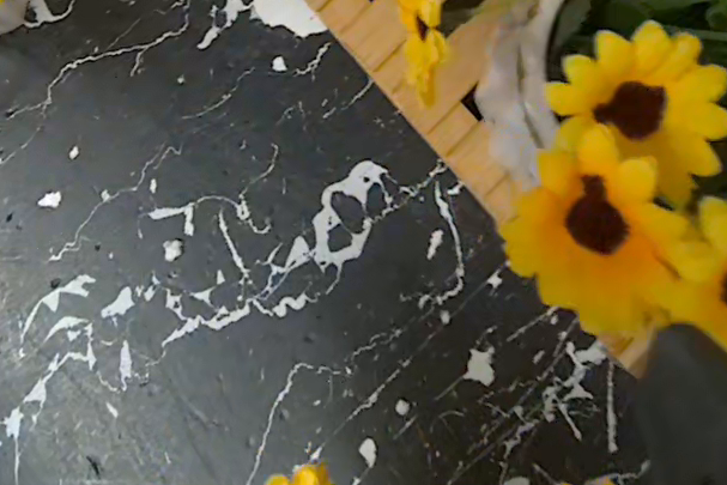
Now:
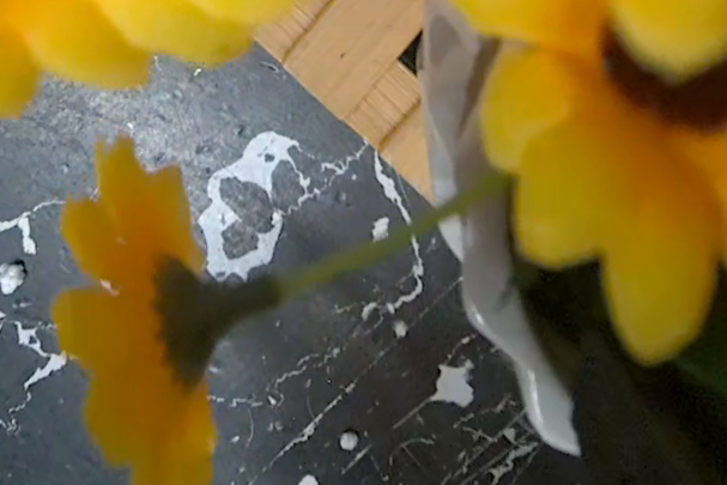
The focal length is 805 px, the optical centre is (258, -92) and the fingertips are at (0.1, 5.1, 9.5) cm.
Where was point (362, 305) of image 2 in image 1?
[419, 296]
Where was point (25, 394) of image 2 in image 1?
[162, 351]
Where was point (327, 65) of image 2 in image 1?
[418, 100]
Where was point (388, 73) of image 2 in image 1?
[455, 109]
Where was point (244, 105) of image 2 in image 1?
[355, 140]
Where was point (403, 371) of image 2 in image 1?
[444, 352]
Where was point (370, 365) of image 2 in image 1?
[421, 346]
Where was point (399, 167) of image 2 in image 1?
[458, 171]
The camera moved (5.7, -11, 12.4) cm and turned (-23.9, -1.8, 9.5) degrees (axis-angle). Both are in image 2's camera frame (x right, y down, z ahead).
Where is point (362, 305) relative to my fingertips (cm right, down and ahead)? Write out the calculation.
Same point in image 1: (419, 296)
Lens distortion: small
With the camera's turn undone = (419, 296) rotated by (23.9, 1.8, -9.5) degrees = (460, -94)
Parallax in y = -94 − 305 = -399 px
Pixels from centre = -94 − (-92) = -2 px
Depth = (focal length × move down − pixels from centre × move ahead) / parallax = (805 × (-11) − (-2) × 12.4) / (-399) = (-8855 − (-24.8)) / (-399) = -8830.2 / (-399) = 22.1 cm
Right of the camera ≈ 2.9 cm
Down from the camera ≈ 10.2 cm
From the fingertips = (right, down, depth) − fingertips = (2.9, 10.2, 22.1) − (0.1, 5.1, 9.5) = (2.8, 5.1, 12.6) cm
Would the fingertips close on that exact spot? no
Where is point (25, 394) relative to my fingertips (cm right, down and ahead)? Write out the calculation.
Same point in image 1: (162, 351)
Lens distortion: small
With the camera's turn undone = (162, 351) rotated by (23.9, 1.8, -9.5) degrees = (237, -16)
Parallax in y = -16 − 394 = -410 px
Pixels from centre = -16 − (-92) = 76 px
Depth = (focal length × move down − pixels from centre × move ahead) / parallax = (805 × (-11) − 76 × 12.4) / (-410) = (-8855 − 942.4) / (-410) = -9797.4 / (-410) = 23.9 cm
Right of the camera ≈ -6.9 cm
Down from the camera ≈ 13.5 cm
From the fingertips = (right, down, depth) − fingertips = (-6.9, 13.5, 23.9) − (0.1, 5.1, 9.5) = (-7.0, 8.4, 14.4) cm
Would the fingertips close on that exact spot? no
